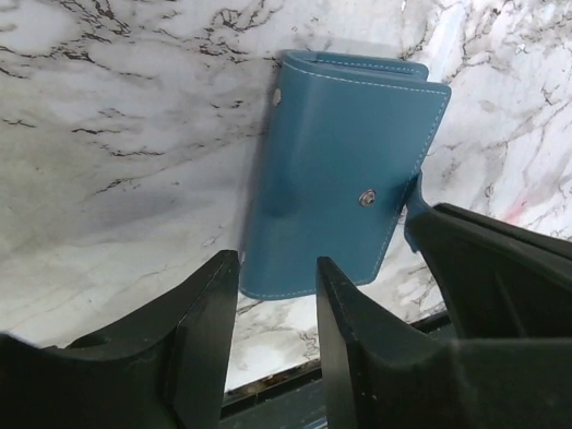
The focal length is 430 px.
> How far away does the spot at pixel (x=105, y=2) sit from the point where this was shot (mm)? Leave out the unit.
115
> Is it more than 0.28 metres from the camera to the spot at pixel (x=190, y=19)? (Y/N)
N
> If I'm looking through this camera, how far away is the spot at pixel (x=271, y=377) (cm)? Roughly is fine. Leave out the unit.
28
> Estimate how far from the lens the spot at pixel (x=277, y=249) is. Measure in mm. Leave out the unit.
181
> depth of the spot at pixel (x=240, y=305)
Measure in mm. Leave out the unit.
217
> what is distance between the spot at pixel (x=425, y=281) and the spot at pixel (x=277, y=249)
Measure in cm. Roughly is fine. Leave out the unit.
18
